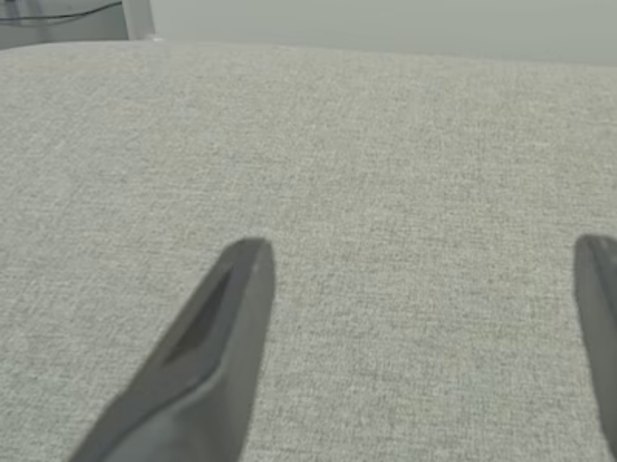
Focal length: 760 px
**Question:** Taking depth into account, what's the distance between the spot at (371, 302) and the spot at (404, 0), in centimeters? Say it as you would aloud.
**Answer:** Forty-eight centimetres

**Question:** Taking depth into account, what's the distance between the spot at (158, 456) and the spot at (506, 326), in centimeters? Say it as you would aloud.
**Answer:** Nineteen centimetres

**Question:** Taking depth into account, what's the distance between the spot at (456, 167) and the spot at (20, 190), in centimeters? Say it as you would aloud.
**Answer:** Nineteen centimetres

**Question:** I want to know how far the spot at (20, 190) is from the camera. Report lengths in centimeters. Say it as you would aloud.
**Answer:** Thirty-four centimetres

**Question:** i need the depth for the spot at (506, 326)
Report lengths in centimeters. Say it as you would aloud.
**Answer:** Twenty-five centimetres

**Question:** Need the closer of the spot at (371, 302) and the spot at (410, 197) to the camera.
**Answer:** The spot at (371, 302)

